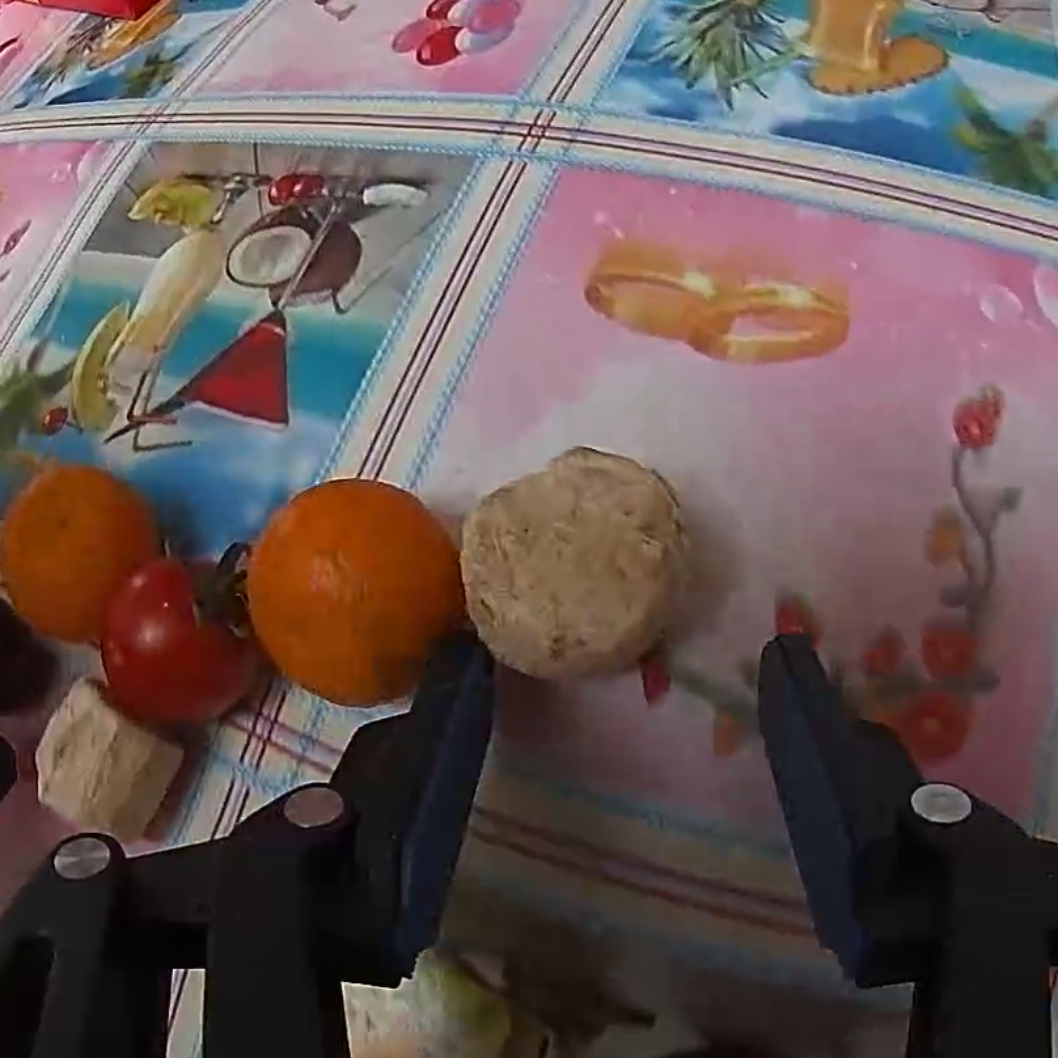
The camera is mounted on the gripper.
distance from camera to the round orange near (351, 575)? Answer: 4.5 in, roughly.
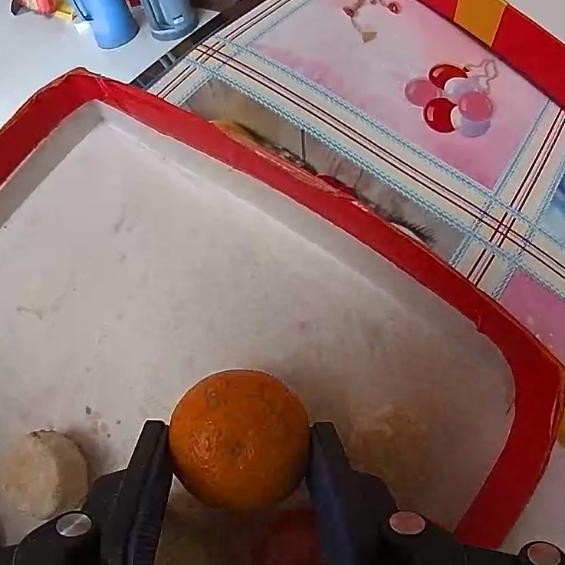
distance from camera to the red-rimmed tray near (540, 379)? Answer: 4.3 in, roughly.
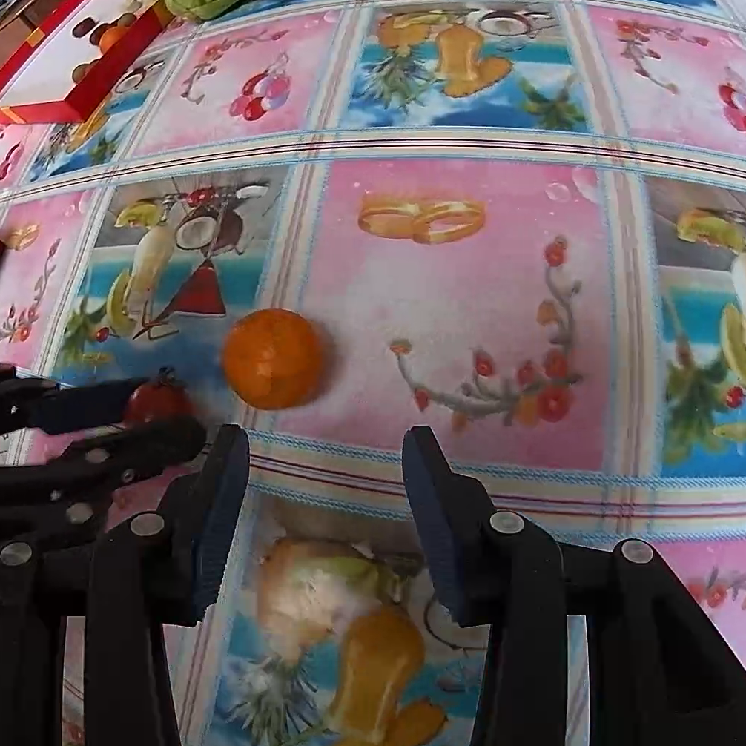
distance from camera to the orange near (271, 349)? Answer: 6.0 in, roughly.
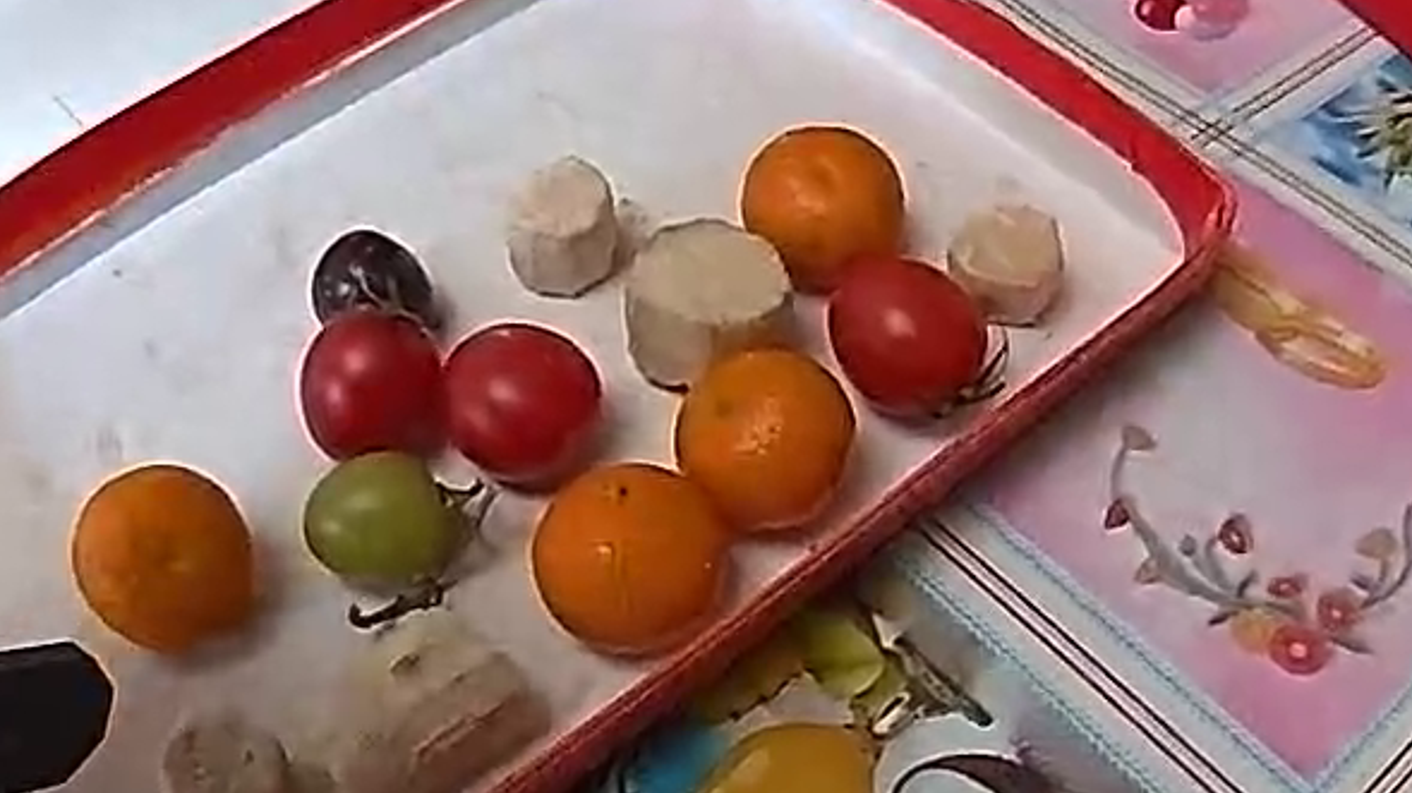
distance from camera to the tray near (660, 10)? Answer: 15.3 in, roughly.
